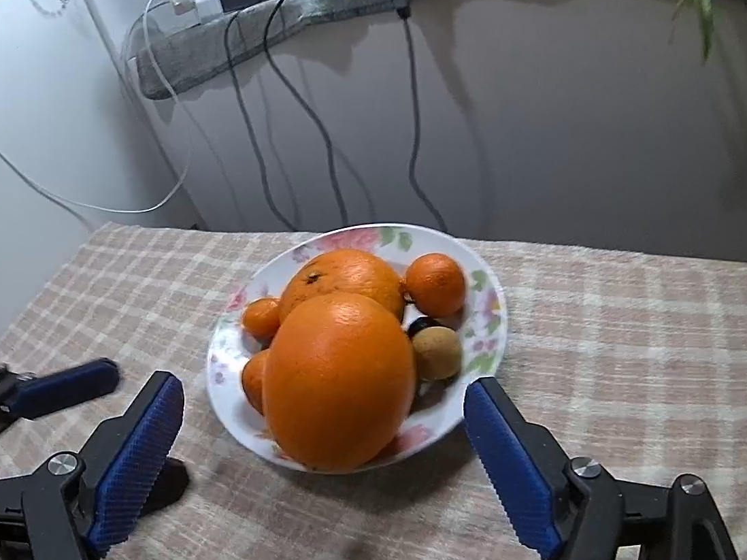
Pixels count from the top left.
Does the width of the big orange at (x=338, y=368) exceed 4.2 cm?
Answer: Yes.
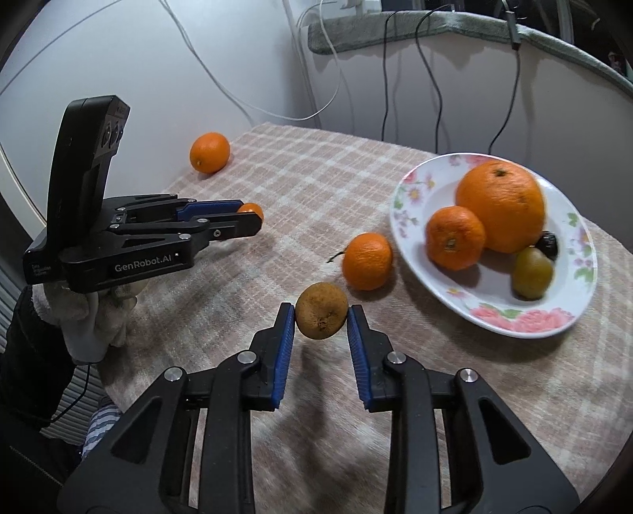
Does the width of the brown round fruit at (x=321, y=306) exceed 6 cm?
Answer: No.
